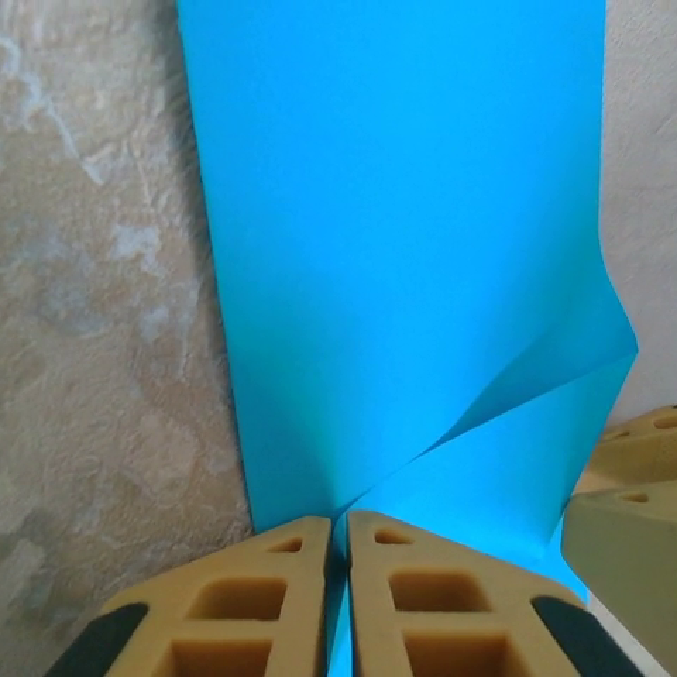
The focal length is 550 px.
Does the paper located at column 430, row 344 lie closer than 20 millimeters to the tips of the claw? (yes/no)
no
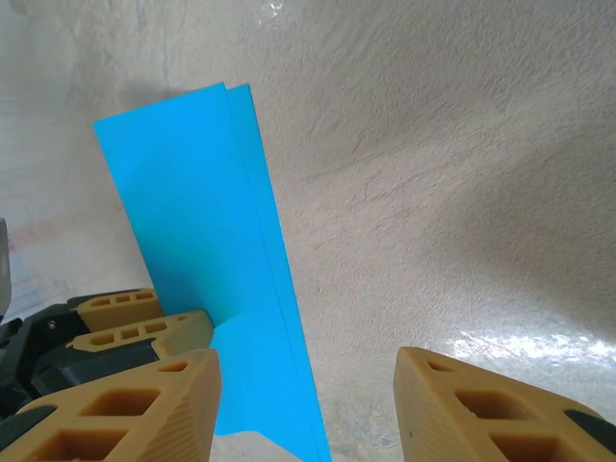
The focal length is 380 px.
Does the blue paper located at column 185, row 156 lie closer than 200 millimeters to the tips of the claw? (yes/no)
yes
